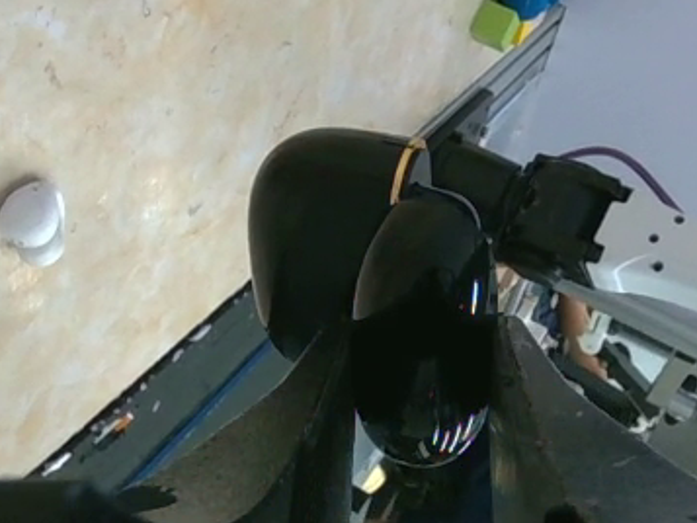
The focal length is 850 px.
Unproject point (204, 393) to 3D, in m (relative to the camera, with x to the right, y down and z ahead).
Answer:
(-0.074, 0.068, 0.451)

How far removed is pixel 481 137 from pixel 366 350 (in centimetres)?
61.3

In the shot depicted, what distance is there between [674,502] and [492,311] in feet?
0.215

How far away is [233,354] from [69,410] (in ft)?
0.427

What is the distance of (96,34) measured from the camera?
25.1 centimetres

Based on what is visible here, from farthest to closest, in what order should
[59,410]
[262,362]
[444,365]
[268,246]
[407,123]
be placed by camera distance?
[407,123] > [262,362] > [59,410] > [268,246] > [444,365]

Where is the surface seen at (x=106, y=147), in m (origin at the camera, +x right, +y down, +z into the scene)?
(-0.078, -0.037, 0.280)

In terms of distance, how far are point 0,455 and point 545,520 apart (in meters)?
0.277

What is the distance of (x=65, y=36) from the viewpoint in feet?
0.783

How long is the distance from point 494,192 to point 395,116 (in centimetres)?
11.8

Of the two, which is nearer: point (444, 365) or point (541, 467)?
point (541, 467)

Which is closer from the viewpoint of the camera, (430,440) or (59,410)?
(430,440)

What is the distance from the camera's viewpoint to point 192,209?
354 mm

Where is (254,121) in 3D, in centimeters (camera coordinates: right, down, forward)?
(-3.9, -6.0, 36.4)

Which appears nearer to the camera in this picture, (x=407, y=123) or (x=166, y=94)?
(x=166, y=94)

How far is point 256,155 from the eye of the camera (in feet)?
1.254

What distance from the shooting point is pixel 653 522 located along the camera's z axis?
0.069m

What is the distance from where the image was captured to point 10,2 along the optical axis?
21.7cm

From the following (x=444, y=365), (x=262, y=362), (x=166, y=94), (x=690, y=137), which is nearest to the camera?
(x=444, y=365)

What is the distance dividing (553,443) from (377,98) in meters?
0.412

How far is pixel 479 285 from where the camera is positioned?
0.132 m

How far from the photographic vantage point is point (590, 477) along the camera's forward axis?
82 mm

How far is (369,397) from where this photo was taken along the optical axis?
133mm
